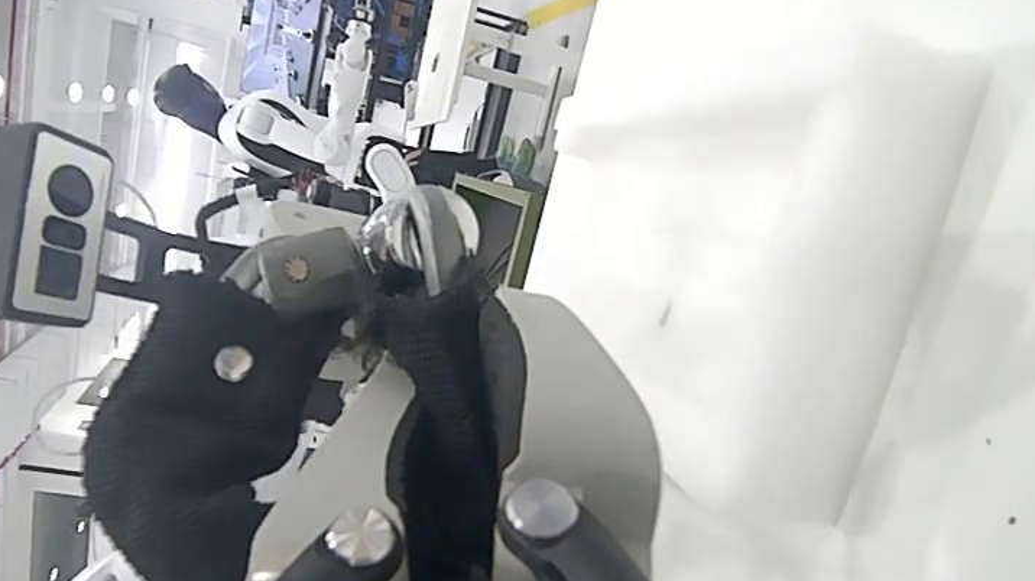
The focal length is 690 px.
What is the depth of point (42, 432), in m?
5.934
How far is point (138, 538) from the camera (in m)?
0.108
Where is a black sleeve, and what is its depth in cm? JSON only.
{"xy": [181, 442], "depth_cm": 11.4}
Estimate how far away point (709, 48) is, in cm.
36.5
